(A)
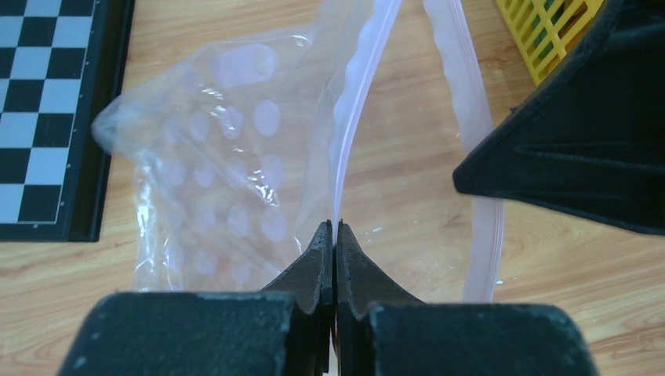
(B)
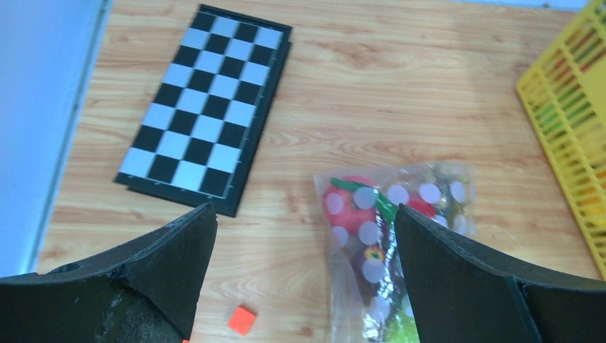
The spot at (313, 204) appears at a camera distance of 445 mm.
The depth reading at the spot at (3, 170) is 389 mm.
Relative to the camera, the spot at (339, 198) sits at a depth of 378 mm.
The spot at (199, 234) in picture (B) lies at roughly 126 mm from the camera.
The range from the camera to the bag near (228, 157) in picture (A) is 349 mm.
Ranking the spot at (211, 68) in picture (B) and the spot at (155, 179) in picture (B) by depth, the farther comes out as the spot at (211, 68) in picture (B).
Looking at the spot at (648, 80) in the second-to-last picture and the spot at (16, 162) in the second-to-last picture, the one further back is the spot at (16, 162) in the second-to-last picture.
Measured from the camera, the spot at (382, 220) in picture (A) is 335 mm away.
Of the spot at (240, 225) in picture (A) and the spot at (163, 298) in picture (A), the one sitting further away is the spot at (240, 225) in picture (A).
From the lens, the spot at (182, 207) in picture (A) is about 340 mm away.
